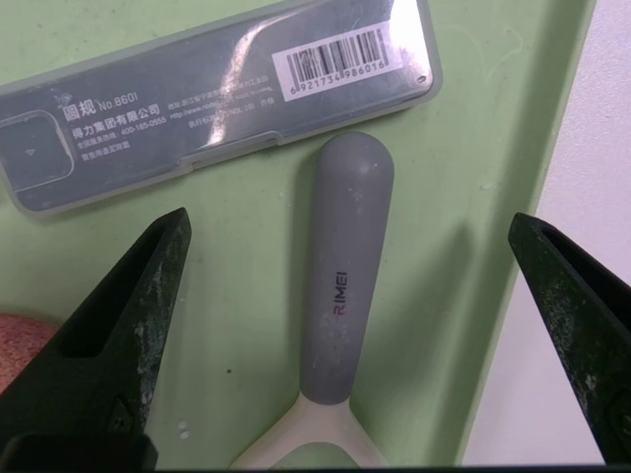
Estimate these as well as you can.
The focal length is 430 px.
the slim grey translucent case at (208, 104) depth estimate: 5 inches
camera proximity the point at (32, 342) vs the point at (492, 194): the point at (32, 342)
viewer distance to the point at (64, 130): 5 inches
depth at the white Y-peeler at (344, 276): 5 inches
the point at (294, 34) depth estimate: 5 inches
